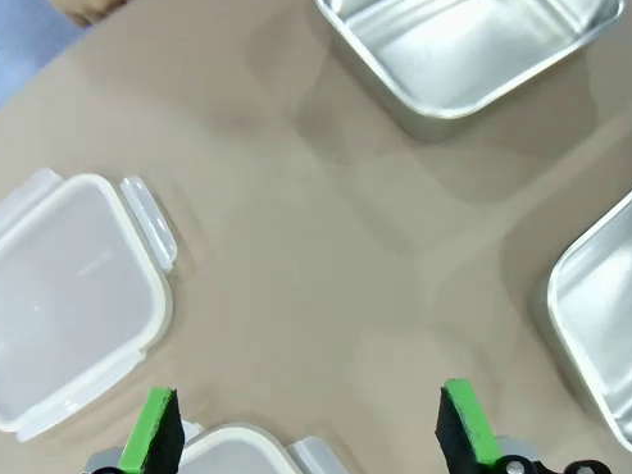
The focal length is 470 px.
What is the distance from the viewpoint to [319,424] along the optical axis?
0.255 meters

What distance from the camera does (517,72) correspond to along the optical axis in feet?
0.933

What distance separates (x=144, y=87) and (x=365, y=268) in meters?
0.200

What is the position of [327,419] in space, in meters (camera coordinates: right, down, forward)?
(0.007, 0.106, 0.256)

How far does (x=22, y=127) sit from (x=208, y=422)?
269 millimetres

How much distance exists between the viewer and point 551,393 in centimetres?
24.5

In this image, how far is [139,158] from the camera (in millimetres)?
296

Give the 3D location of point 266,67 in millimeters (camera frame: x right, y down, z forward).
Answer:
(-33, -115, 299)

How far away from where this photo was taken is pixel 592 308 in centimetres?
24.9

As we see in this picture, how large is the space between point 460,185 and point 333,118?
8.9 cm

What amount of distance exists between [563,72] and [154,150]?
11.27 inches

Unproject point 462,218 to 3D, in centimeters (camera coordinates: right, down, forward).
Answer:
(8.7, -1.2, 26.9)

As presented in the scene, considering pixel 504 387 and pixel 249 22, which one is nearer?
pixel 504 387

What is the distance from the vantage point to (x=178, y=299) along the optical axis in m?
0.276

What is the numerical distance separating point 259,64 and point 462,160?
0.147 meters

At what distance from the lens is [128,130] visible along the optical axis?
0.988ft

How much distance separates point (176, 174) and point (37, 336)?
5.85 inches

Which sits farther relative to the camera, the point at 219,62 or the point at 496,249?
the point at 219,62

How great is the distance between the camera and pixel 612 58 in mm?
280

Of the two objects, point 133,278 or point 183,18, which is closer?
point 133,278

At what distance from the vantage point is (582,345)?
0.244 metres
